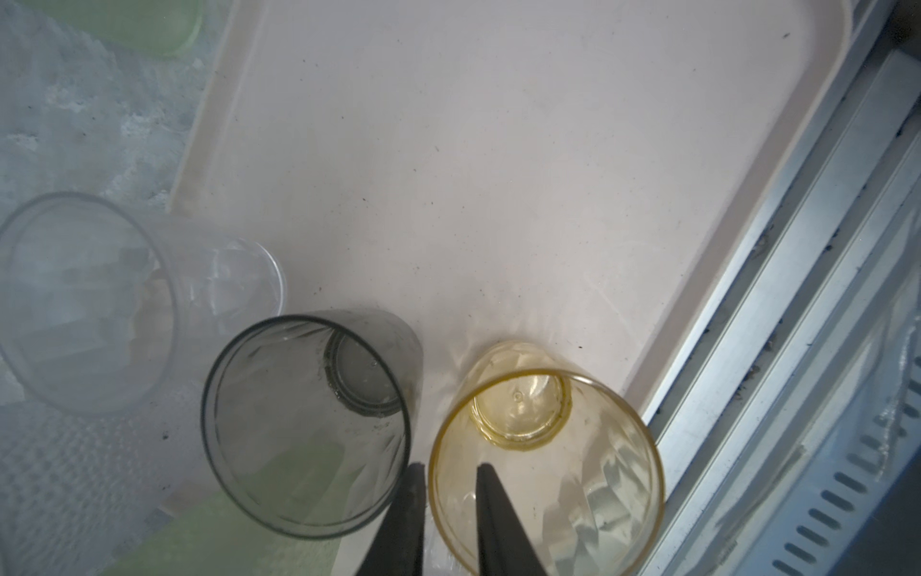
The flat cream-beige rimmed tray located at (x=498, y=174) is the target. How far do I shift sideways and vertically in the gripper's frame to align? right 2.6 centimetres and up 6.4 centimetres
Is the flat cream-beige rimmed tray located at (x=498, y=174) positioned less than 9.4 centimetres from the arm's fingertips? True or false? false
